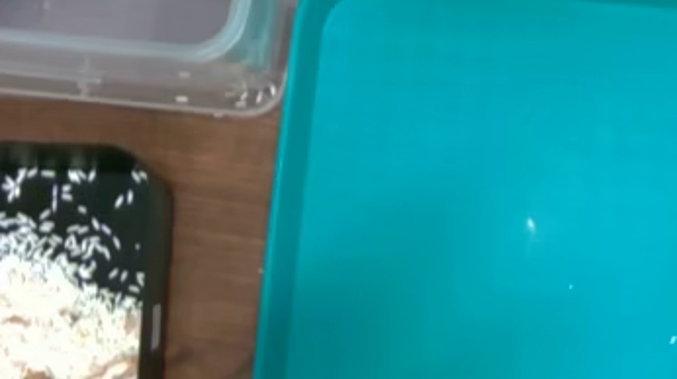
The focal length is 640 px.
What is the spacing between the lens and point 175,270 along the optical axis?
0.370 meters

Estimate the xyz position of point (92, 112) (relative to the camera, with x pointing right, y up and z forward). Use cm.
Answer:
(-13.6, 4.3, 38.8)

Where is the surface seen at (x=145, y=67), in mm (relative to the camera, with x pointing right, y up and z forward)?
(-90, 58, 324)

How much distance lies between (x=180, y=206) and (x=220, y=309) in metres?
0.062

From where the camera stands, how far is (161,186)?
0.362m

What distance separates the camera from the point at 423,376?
338 millimetres

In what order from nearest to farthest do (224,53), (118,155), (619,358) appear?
(224,53) < (619,358) < (118,155)

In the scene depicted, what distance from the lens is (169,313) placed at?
368 mm

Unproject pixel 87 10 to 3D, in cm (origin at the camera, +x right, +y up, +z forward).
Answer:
(-14.0, 10.2, 39.1)

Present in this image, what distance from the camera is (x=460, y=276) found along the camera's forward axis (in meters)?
0.339

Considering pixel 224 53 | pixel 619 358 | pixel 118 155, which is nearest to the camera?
pixel 224 53

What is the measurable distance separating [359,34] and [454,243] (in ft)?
0.423

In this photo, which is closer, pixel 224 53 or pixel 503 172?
pixel 224 53

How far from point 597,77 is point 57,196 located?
12.09 inches

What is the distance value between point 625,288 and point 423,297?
0.110m

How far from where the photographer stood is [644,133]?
330mm

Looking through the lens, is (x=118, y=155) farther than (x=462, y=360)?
Yes

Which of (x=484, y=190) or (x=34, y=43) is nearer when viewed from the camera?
(x=34, y=43)

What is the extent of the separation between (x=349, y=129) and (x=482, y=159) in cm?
7.5

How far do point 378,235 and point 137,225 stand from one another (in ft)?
0.436

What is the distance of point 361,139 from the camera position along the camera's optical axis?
35.6cm

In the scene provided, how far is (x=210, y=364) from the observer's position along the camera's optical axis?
0.361m

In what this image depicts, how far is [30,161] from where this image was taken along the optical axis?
0.381 metres
